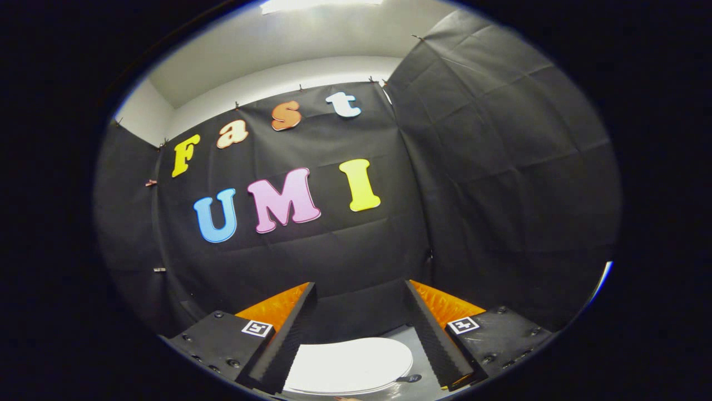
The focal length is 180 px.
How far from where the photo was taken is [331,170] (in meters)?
0.888

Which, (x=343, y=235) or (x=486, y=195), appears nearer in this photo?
(x=486, y=195)

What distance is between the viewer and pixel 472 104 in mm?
511

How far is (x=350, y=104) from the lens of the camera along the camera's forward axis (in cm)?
99.6

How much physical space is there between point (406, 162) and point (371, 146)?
0.219 meters

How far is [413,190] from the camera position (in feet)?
3.041

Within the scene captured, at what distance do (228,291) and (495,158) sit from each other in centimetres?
142.3

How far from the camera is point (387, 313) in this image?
80.2cm

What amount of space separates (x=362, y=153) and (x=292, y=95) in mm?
777

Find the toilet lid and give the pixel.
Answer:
(349, 365)

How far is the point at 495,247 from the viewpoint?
57.0cm

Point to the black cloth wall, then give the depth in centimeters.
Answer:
[489,167], 54.1 centimeters

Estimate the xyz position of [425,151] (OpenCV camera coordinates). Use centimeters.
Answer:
(33.1, -33.2, 85.6)

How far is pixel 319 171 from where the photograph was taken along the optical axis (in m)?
0.881

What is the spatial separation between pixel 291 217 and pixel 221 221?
424 millimetres

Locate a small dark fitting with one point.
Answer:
(410, 379)

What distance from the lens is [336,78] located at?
1143 millimetres

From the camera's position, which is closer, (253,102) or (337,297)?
(337,297)

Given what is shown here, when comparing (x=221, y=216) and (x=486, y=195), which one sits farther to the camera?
(x=221, y=216)

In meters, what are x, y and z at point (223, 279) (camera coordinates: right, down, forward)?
(-0.748, 0.446, 0.700)
